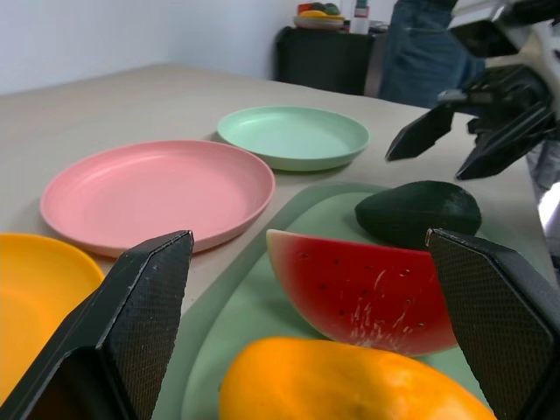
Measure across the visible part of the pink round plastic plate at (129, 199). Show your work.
Physical span ≈ 18.7 cm
Edges: (41, 206), (273, 189)
Span in pixels = √((273 - 41)² + (206 - 189)²) = 233 px
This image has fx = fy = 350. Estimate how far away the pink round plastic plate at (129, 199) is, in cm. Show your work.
Distance = focal length × physical span / span in pixels = 350 × 18.7 / 233 = 28.1 cm
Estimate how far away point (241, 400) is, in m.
0.115
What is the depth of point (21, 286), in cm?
21.4
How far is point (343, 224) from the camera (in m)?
0.288
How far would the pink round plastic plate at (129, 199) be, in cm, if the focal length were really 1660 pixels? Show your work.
Distance = focal length × physical span / span in pixels = 1660 × 18.7 / 233 = 133.2 cm
